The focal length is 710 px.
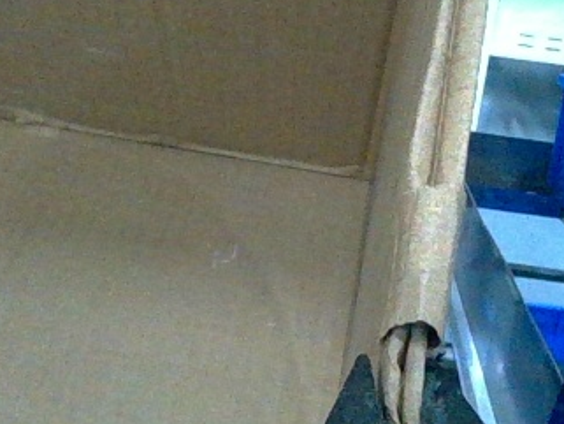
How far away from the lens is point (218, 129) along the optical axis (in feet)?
1.06

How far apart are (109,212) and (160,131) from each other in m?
0.04

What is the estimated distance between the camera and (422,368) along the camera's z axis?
89 mm

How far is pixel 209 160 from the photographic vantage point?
33.4 cm

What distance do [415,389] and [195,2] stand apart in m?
0.21

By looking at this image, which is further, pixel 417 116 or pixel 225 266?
pixel 225 266

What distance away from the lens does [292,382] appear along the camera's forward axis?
0.27 meters

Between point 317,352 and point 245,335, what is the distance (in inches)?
1.18

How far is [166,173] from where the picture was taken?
1.086 feet

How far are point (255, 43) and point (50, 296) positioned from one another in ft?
0.44

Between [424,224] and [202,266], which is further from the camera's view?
[202,266]

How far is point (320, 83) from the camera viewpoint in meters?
0.28

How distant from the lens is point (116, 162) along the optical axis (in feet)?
1.10

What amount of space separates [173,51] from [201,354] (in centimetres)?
12.2

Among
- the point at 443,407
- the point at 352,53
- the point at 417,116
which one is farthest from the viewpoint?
the point at 352,53

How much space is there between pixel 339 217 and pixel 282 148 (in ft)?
0.14

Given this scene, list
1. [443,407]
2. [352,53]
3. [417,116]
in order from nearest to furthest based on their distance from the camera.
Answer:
[443,407]
[417,116]
[352,53]

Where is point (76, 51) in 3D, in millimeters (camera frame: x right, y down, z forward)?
(-85, -67, 300)

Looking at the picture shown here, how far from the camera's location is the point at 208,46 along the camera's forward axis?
281 mm

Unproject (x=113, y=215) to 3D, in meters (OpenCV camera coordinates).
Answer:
(-0.075, 0.002, 0.319)

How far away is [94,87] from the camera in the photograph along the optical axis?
317 mm

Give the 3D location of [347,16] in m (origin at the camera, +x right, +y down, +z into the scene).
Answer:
(0.023, -0.070, 0.252)

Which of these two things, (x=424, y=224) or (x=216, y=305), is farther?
(x=216, y=305)
